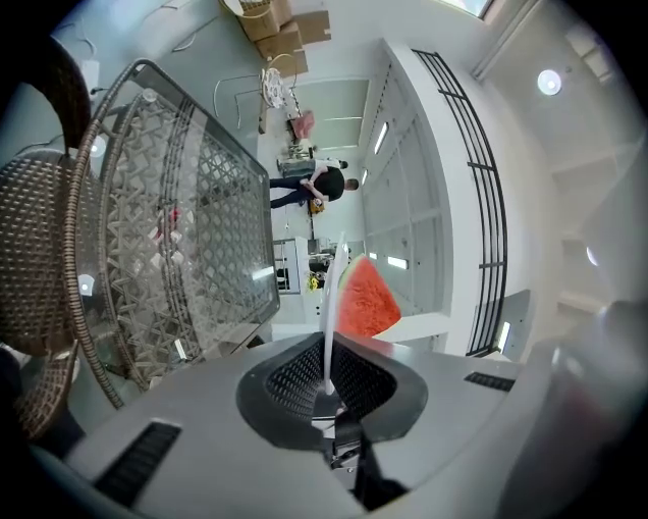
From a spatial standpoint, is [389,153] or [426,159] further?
[389,153]

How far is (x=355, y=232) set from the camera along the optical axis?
549.5 centimetres

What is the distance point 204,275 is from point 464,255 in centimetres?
215.5

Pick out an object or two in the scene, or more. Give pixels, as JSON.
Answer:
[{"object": "red watermelon wedge", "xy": [365, 301]}]

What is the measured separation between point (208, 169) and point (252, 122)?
1.90m

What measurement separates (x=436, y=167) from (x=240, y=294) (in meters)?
2.21

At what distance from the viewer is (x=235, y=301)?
14.22 inches

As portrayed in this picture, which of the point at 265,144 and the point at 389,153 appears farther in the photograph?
the point at 389,153

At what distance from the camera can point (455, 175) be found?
51.24 inches

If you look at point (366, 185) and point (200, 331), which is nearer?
point (200, 331)

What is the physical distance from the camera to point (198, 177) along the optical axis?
0.25 m

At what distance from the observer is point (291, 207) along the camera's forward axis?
3.67m

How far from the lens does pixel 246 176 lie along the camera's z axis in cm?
43.6

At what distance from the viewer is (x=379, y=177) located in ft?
12.97

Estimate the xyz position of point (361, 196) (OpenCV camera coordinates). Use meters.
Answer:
(1.370, -2.332, 5.331)

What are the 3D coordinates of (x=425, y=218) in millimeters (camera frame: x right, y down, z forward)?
(1615, -648, 2145)

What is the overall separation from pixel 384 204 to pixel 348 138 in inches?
106.91

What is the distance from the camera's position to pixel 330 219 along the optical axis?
550.6 cm
